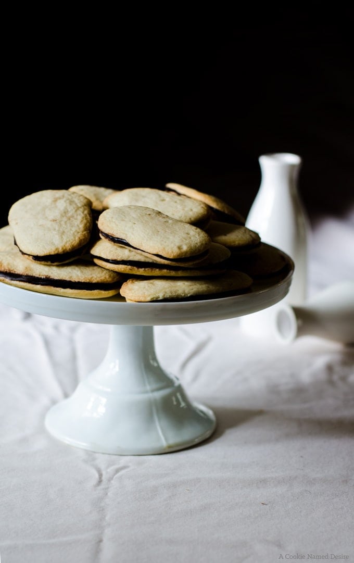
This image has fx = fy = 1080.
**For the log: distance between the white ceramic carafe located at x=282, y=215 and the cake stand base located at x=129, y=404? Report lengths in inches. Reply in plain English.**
Straight-line distance, the white ceramic carafe located at x=282, y=215 to the cake stand base located at x=129, y=404: 11.1 in.

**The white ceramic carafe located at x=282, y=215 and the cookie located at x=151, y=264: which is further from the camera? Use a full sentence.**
From the camera's viewpoint, the farther of the white ceramic carafe located at x=282, y=215 and the cookie located at x=151, y=264 is the white ceramic carafe.

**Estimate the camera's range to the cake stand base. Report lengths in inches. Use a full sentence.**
In this image, the depth of the cake stand base is roughly 29.1 in.

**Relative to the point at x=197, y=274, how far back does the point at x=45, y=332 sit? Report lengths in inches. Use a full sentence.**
The depth offset of the point at x=45, y=332 relative to the point at x=197, y=274 is 12.0 in.

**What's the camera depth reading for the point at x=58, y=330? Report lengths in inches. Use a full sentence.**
In this image, the depth of the point at x=58, y=330 is roughly 37.8 in.

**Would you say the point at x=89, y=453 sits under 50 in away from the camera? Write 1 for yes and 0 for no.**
1

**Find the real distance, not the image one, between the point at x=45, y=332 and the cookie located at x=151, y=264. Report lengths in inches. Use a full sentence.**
The point at x=45, y=332 and the cookie located at x=151, y=264 are 12.9 in apart.

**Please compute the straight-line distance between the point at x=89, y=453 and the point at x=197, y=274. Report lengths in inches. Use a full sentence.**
The segment joining the point at x=89, y=453 and the point at x=197, y=274 has a length of 6.2 in.

